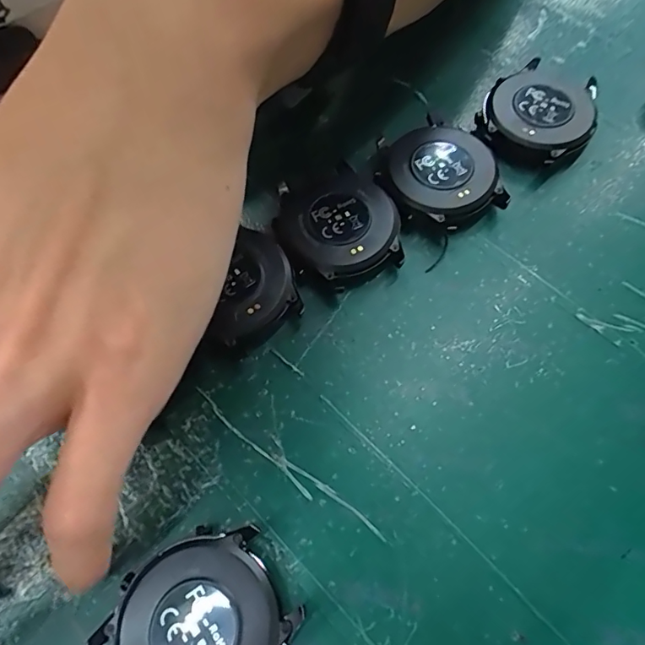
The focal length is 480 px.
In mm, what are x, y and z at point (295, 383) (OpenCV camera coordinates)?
(-9, 21, 166)

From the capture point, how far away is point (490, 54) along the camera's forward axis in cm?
22.1

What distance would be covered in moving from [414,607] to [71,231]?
0.439ft

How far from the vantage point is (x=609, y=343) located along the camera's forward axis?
167mm

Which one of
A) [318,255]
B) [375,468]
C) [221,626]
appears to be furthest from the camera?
[318,255]

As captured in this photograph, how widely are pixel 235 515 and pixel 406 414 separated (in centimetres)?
6.3

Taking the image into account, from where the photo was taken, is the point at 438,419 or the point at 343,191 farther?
the point at 343,191

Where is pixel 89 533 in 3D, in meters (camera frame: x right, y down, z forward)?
(-0.054, 0.049, 0.112)

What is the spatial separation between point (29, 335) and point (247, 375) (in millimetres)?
76

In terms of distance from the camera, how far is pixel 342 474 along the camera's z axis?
15.4 cm

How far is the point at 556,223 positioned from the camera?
0.614 ft

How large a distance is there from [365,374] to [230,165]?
3.21 inches

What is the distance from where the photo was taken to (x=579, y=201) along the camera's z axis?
0.190m

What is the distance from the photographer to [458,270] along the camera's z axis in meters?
0.180

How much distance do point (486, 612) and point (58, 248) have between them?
5.77 inches

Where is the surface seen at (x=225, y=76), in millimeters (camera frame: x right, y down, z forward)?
(-22, -57, 112)

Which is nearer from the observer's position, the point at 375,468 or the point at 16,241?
the point at 16,241

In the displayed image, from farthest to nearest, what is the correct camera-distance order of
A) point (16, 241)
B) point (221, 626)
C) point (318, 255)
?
1. point (318, 255)
2. point (221, 626)
3. point (16, 241)

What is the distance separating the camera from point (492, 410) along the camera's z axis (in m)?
0.159

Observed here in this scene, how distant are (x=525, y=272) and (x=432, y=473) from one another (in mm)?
83

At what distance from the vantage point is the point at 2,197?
4.12 inches

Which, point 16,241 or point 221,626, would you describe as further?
point 221,626

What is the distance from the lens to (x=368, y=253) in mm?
174
